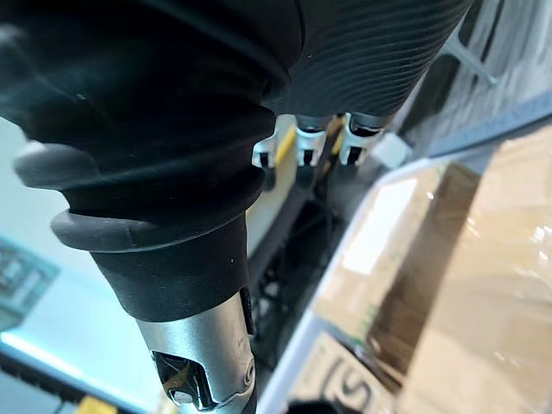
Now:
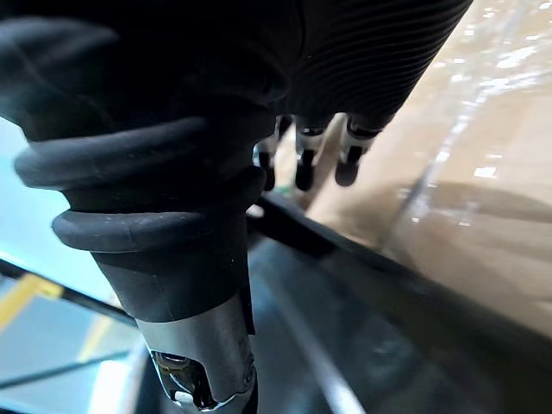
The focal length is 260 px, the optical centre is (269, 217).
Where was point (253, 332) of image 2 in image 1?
on the gripper
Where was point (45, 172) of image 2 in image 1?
on the gripper
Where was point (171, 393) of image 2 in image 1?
on the gripper
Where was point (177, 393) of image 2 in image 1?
on the gripper
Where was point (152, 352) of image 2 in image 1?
on the gripper
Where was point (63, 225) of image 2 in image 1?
on the gripper
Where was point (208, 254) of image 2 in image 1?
on the gripper
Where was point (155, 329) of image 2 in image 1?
on the gripper
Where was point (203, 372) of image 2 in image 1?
on the gripper
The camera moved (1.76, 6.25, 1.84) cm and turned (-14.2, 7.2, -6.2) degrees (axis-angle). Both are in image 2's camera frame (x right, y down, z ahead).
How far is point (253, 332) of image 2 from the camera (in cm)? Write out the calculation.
Same point in image 1: it moves with the camera, so can't triangulate
Estimated depth ~ 8.8 cm
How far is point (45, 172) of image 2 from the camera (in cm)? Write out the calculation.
Same point in image 1: it moves with the camera, so can't triangulate
Estimated depth ~ 4.8 cm
